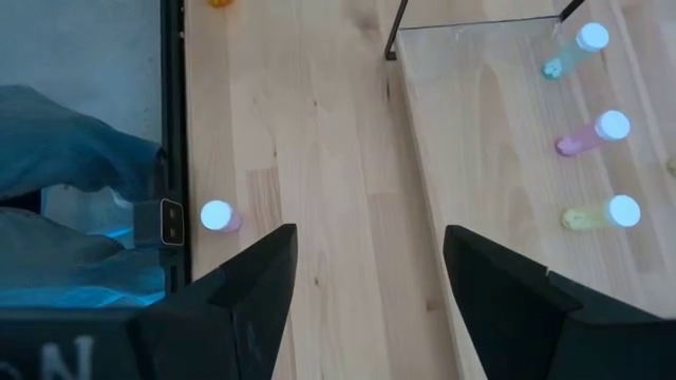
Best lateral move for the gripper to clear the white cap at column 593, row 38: left.
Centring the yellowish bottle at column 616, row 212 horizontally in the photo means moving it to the left.
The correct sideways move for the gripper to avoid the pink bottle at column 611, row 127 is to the left.
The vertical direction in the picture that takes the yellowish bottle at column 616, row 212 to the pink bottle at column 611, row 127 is up.
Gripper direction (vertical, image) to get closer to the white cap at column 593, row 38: up.
